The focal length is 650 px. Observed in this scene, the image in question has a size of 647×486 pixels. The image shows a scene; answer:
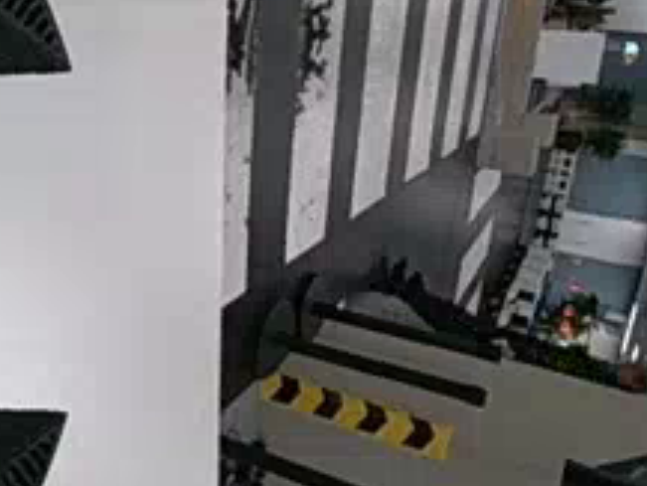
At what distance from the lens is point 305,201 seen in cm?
276.0

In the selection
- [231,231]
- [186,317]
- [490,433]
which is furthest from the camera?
[490,433]

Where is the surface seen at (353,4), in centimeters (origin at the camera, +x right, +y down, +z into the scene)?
(12.4, -102.5, 277.6)

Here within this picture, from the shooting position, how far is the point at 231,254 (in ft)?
7.35

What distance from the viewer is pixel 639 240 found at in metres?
14.03

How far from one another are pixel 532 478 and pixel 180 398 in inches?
82.23

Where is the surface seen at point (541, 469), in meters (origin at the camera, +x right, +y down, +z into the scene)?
(0.784, 0.823, 2.368)

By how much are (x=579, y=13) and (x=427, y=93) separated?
5.91 metres

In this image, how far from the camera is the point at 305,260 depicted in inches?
114.38

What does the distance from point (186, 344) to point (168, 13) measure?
30.7cm

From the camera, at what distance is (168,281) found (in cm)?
57.6

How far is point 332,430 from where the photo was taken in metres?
2.68

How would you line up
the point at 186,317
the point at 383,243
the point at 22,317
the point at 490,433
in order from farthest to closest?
the point at 383,243 → the point at 490,433 → the point at 186,317 → the point at 22,317

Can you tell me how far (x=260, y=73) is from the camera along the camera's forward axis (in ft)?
7.13

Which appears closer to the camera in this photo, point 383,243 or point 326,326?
point 326,326

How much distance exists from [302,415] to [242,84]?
141.1 centimetres

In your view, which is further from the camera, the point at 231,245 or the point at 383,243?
the point at 383,243

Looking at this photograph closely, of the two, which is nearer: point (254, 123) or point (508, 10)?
point (254, 123)

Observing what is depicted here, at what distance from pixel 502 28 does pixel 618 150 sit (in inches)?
351.19

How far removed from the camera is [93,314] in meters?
0.49

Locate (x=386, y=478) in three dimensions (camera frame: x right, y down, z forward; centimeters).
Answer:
(24.8, 95.1, 261.7)

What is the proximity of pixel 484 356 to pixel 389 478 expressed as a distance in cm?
65.0

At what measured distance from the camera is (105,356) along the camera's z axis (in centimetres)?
52.0
